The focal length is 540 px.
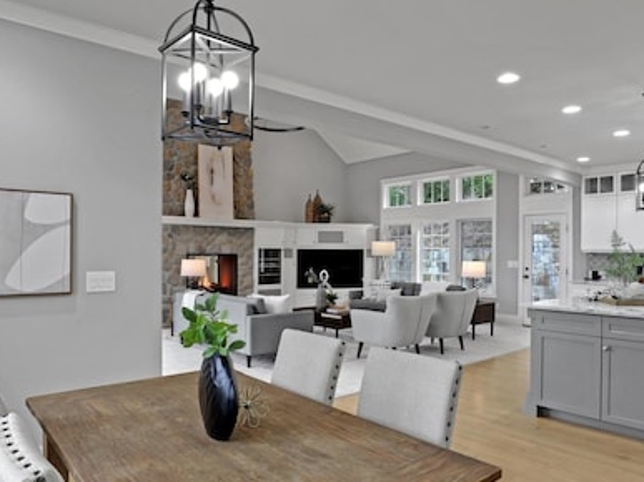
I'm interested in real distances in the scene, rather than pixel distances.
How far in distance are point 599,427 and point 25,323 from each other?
3853 millimetres

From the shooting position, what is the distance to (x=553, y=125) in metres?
5.41

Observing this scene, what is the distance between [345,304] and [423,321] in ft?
6.78

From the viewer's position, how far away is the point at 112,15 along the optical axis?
3076 mm

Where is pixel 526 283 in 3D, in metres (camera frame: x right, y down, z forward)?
(3.47, 0.72, 8.84)

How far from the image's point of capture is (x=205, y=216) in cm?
964

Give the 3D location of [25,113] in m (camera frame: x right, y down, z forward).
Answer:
(-1.60, -0.69, 3.02)

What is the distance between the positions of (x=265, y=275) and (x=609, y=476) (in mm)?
7925

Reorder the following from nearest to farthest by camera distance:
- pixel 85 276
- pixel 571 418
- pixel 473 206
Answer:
1. pixel 85 276
2. pixel 571 418
3. pixel 473 206

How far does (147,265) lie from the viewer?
3.43 m

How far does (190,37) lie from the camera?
1541 mm

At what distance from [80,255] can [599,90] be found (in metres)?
4.00

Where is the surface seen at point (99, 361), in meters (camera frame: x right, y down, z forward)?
(-1.32, 0.72, 3.25)

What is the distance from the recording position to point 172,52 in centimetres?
169

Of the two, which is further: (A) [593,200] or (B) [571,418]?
(A) [593,200]

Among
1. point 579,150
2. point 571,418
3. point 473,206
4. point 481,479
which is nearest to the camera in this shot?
point 481,479

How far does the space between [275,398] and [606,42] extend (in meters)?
2.95

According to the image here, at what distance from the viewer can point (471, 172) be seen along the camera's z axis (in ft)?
31.7

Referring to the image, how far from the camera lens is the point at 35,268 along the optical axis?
9.95 feet

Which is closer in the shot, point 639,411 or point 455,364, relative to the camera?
point 455,364

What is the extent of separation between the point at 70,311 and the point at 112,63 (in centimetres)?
148

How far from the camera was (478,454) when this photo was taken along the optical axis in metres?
3.41

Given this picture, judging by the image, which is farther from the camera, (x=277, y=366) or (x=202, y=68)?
(x=277, y=366)
